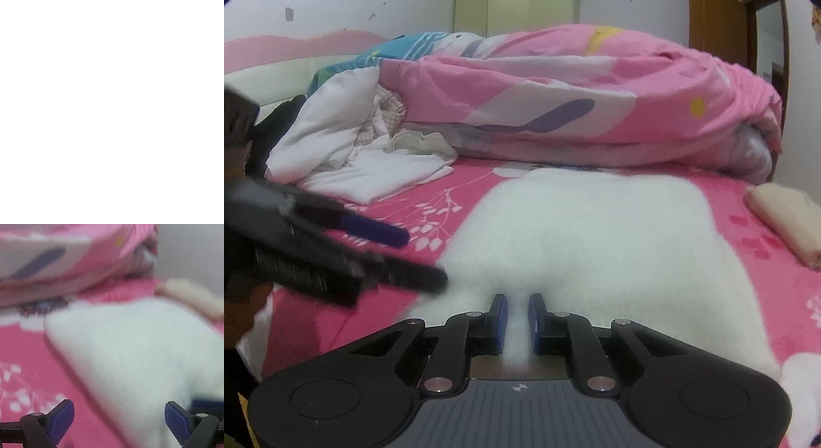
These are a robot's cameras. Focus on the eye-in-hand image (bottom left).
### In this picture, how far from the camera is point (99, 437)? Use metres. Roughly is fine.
0.16 metres

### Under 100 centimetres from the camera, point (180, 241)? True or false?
False

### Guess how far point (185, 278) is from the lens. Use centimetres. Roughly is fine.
169 centimetres

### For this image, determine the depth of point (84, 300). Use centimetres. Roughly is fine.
48 centimetres

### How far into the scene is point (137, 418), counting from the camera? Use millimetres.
151 millimetres

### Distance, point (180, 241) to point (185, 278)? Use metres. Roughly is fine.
0.34 metres

